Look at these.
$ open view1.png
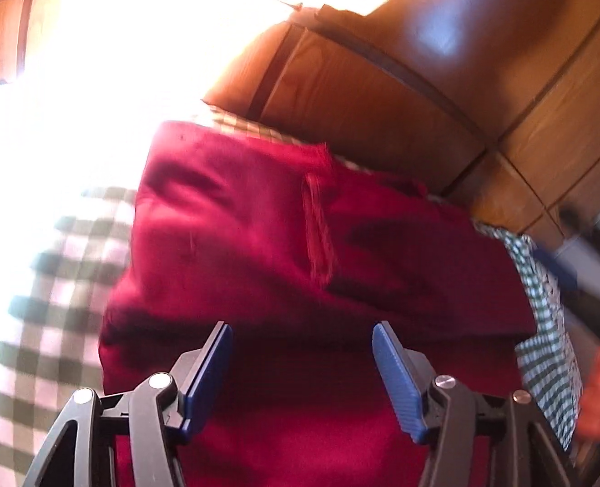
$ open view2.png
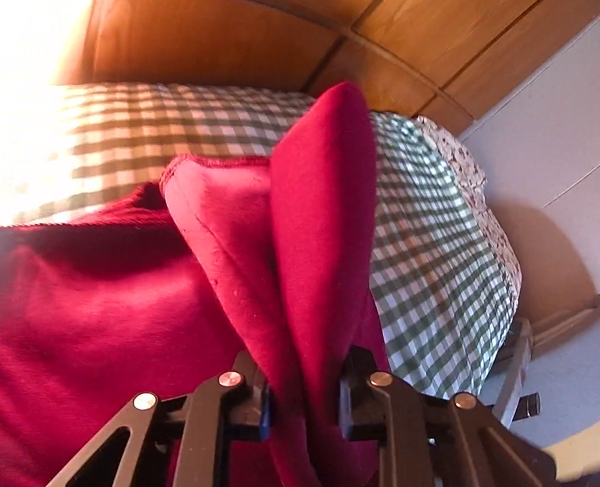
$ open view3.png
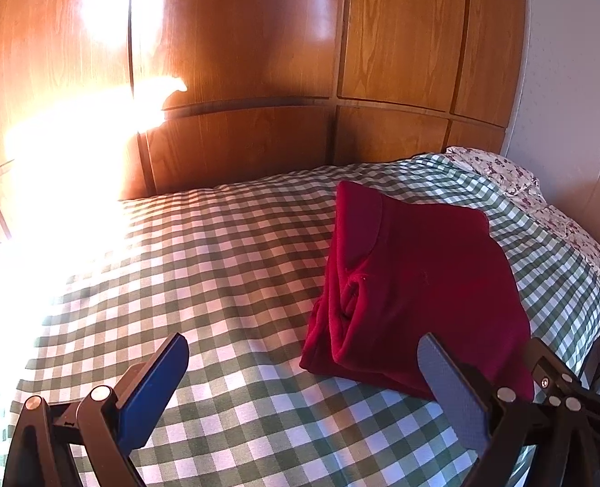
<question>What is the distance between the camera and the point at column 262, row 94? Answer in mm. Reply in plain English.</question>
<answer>The depth is 467 mm.</answer>
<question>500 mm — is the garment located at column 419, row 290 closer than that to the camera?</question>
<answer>Yes.</answer>
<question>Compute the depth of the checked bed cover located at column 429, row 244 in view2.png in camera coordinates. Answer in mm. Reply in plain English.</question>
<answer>Its depth is about 399 mm.</answer>
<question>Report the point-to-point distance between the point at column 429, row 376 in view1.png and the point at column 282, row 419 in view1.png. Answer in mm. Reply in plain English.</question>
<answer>Best guess: 95 mm.</answer>
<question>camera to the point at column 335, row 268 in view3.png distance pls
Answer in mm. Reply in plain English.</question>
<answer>The point at column 335, row 268 in view3.png sits about 242 mm away.</answer>
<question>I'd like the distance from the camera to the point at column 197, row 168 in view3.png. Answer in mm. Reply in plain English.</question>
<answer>It's about 499 mm away.</answer>
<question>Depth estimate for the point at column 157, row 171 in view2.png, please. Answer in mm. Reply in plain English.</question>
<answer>Its depth is about 209 mm.</answer>
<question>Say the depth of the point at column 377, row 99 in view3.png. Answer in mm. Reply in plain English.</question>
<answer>The point at column 377, row 99 in view3.png sits about 555 mm away.</answer>
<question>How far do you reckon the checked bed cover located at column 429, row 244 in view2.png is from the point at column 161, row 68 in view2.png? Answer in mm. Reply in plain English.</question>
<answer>About 464 mm.</answer>
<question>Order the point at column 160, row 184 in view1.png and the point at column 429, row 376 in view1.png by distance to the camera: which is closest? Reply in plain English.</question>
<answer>Going with the point at column 429, row 376 in view1.png.</answer>
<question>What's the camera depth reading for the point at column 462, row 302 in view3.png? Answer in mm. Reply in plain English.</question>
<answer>The point at column 462, row 302 in view3.png sits about 193 mm away.</answer>
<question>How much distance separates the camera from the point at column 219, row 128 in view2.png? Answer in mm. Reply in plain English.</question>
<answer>Maybe 277 mm.</answer>
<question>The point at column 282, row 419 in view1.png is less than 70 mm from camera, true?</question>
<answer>No.</answer>
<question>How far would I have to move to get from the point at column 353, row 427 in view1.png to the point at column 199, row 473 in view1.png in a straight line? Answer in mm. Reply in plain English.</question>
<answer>Around 90 mm.</answer>
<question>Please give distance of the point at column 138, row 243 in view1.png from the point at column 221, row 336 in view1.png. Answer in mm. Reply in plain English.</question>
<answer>Estimated: 81 mm.</answer>
